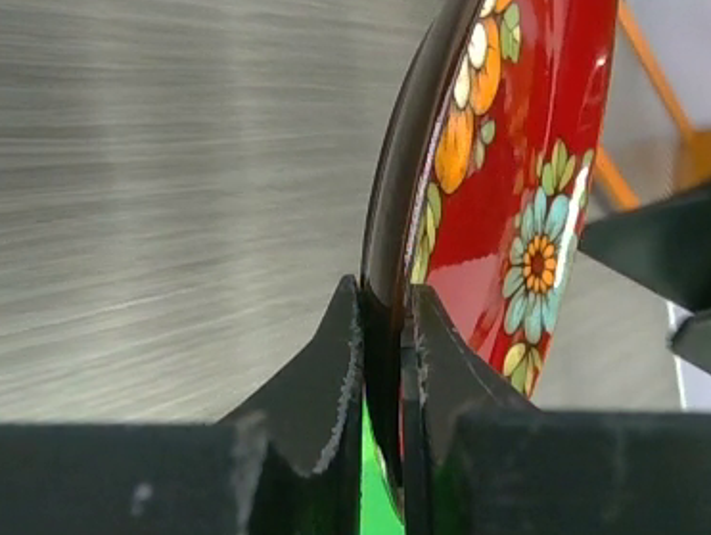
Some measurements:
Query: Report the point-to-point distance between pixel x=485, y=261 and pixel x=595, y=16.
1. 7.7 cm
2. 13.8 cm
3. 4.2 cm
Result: 1. 7.7 cm
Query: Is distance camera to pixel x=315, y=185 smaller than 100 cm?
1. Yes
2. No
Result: 1. Yes
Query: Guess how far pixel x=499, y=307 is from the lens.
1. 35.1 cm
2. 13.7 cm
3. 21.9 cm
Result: 3. 21.9 cm
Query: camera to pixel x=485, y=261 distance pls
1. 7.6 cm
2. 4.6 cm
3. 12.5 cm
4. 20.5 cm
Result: 4. 20.5 cm
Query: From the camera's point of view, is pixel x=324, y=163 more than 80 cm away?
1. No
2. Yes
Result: 1. No
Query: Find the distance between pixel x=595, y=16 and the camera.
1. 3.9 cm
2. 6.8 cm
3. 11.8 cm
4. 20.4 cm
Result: 4. 20.4 cm
